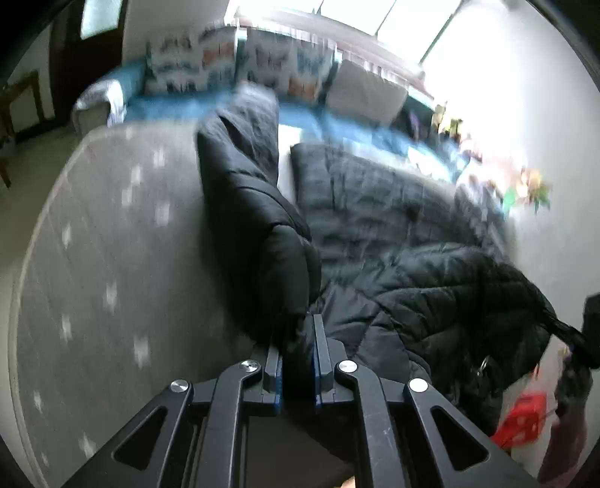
Does this frame include the grey quilted mattress? Reply YES or NO. YES.
So how far away from us is the pale pillow seen at 368,94 in this picture, in m? Answer in a sentence. The range from the camera to the pale pillow seen at 368,94 is 1.456 metres.
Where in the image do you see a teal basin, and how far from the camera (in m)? I can't see the teal basin here.
